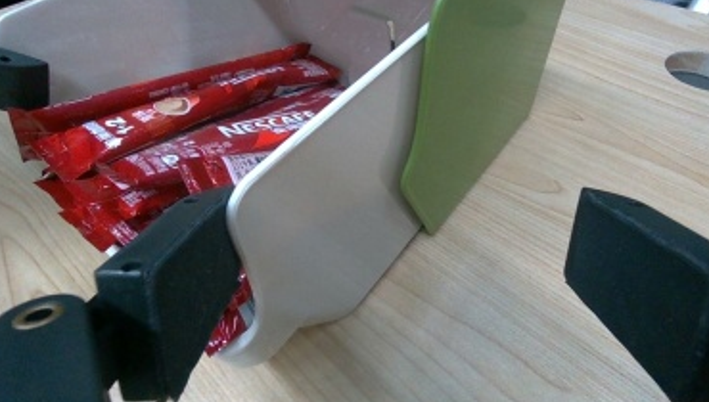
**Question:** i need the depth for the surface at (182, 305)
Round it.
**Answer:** Depth: 7cm.

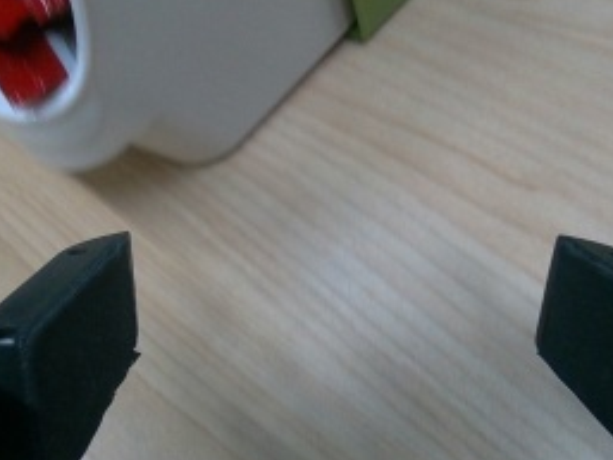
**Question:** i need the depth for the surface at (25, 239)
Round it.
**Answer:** Depth: 15cm.

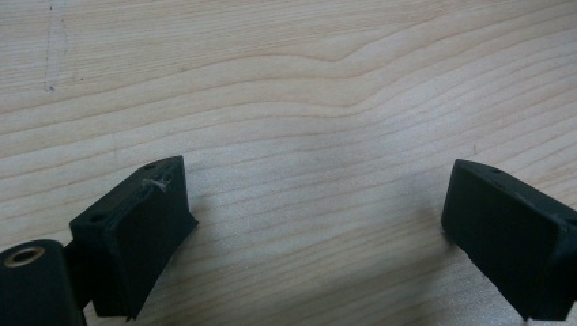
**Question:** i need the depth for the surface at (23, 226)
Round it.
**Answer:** Depth: 10cm.

